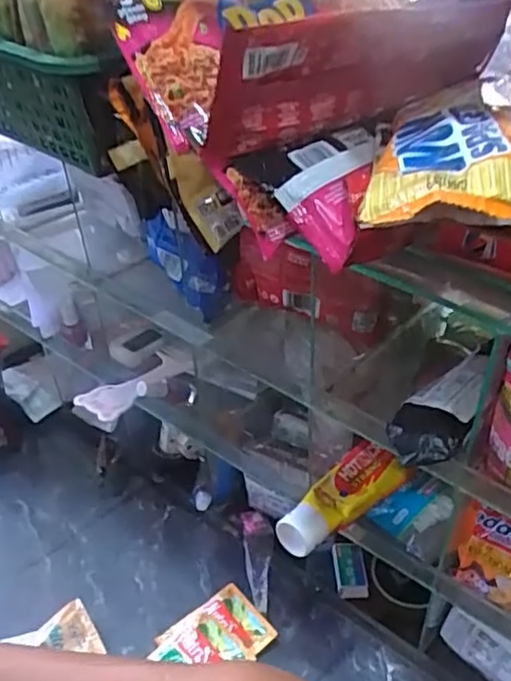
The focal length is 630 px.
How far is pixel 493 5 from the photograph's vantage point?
41.7cm

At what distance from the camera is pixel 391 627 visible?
55.5cm

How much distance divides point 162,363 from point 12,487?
234 mm

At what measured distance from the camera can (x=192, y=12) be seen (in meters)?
0.43

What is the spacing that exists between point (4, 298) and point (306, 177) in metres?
0.53

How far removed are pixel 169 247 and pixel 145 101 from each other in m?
0.17

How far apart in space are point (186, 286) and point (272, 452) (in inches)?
7.26

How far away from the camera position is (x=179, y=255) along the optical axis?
0.57m

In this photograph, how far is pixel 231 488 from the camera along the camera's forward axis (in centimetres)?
67.6

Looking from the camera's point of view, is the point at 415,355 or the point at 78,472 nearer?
the point at 415,355

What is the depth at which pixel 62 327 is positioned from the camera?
0.71 m

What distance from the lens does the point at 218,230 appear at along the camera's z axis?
1.390 ft

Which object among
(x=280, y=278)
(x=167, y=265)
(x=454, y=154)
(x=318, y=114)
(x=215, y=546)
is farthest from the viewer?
(x=215, y=546)

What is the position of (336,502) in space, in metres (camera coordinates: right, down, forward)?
(0.067, 0.135, 0.500)

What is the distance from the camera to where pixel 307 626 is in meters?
0.57

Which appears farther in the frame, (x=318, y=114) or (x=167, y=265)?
(x=167, y=265)

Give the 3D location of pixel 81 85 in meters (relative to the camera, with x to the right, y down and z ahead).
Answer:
(-0.103, -0.154, 0.434)

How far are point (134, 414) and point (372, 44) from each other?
0.48 metres

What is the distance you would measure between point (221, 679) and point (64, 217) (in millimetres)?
531

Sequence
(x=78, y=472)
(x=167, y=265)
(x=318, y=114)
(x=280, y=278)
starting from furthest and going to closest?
(x=78, y=472) > (x=167, y=265) > (x=280, y=278) > (x=318, y=114)

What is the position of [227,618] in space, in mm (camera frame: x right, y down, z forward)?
(-26, 262, 569)

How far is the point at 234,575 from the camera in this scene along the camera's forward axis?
0.61m

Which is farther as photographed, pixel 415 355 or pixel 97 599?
pixel 97 599
